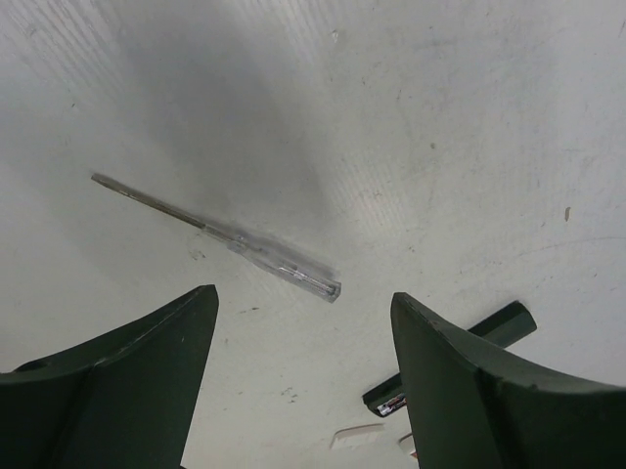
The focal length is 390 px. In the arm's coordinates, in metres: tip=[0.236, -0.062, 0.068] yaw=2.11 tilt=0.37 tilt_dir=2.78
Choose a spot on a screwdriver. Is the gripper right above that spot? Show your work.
Screwdriver: at (261, 251)
Going straight down, the gripper lands at: (270, 206)
Gap right in the picture ≈ -0.007 m
Gap up in the picture ≈ -0.029 m
Picture right, in the arm's axes = (cos(yaw), sin(yaw)) = (cos(2.11), sin(2.11)) = (-0.513, 0.858)
Picture up, in the arm's axes = (-sin(yaw), cos(yaw)) = (-0.858, -0.513)
Move = gap right × picture right + gap up × picture up = -0.007 × (-0.513, 0.858) + (-0.029) × (-0.858, -0.513) = (0.028, 0.009) m
Target = tip + move = (0.236, -0.062) + (0.028, 0.009) = (0.264, -0.053) m
Distance to move = √(0.028² + 0.009²) = 0.029 m
Lined up (within 0.02 m)? 0.029 ≥ 0.02, so no
